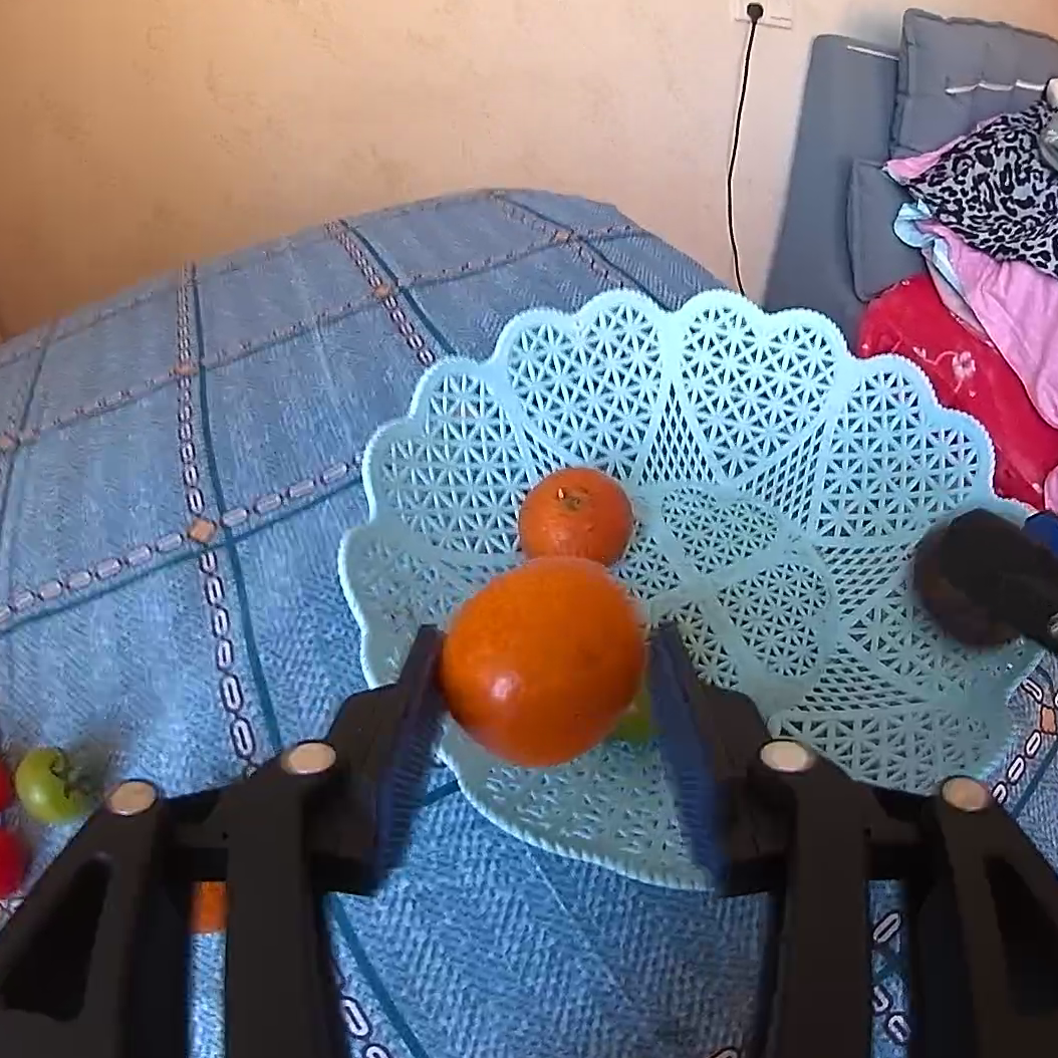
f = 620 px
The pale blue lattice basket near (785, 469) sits 9.4 in from the camera.
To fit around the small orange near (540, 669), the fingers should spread 1.5 in.
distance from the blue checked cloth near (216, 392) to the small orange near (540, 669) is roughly 10.5 in
